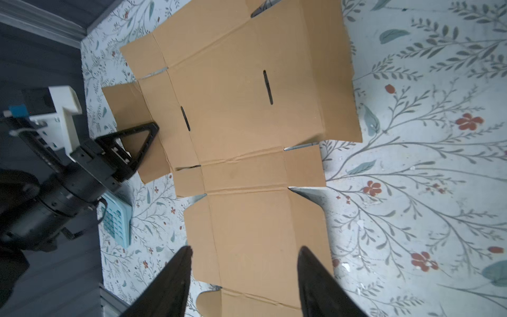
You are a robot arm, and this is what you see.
Along its own axes, the gripper should go toward the cardboard at <249, 93> by 0.3 centimeters right and 5.1 centimeters up.
For the fingertips to be even with the cardboard at <249, 93>, the arm must advance 18.7 centimeters.
